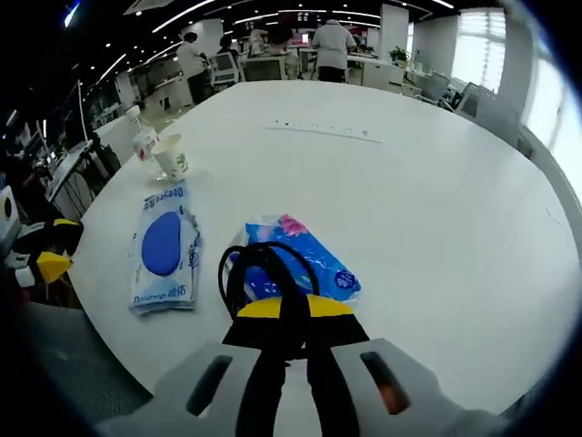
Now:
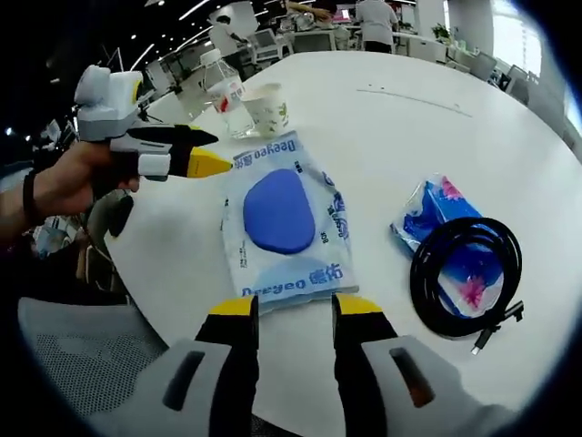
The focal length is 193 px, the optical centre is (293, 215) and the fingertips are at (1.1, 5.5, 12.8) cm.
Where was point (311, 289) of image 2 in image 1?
[165, 300]
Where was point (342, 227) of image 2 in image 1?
[193, 259]
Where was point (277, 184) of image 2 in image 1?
[165, 224]
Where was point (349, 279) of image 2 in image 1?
[188, 295]
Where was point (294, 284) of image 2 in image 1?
[159, 296]
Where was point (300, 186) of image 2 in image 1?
[178, 225]
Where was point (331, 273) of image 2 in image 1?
[180, 291]
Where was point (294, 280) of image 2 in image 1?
[160, 293]
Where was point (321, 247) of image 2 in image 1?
[178, 272]
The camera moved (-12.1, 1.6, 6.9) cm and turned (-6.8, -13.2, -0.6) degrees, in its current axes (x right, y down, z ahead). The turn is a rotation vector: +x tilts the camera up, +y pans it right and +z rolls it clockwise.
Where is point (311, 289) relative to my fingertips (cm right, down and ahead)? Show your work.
Match in image 1: (165, 300)
Lens distortion: too large to triangulate
Depth by eye ~ 14.6 cm
Right of the camera ~ 1.5 cm
Down from the camera ~ 5.9 cm
From the fingertips = (right, down, depth) - fingertips = (1.5, 5.9, 14.6) - (1.1, 5.5, 12.8) = (0.4, 0.4, 1.8) cm
Would the fingertips close on that exact spot? no
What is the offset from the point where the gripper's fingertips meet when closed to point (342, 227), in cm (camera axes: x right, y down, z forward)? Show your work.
Match in image 1: (193, 259)
Lens distortion: too large to triangulate
Depth by eye ~ 17.9 cm
Right of the camera = (x - centre x) * depth / focal length = (342 - 293) * 17.9 / 193 = 4.5 cm
Down from the camera = (y - centre y) * depth / focal length = (227 - 215) * 17.9 / 193 = 1.1 cm
From the fingertips = (right, down, depth) - fingertips = (4.5, 1.1, 17.9) - (1.1, 5.5, 12.8) = (3.4, -4.4, 5.1) cm
Would the fingertips close on that exact spot? no
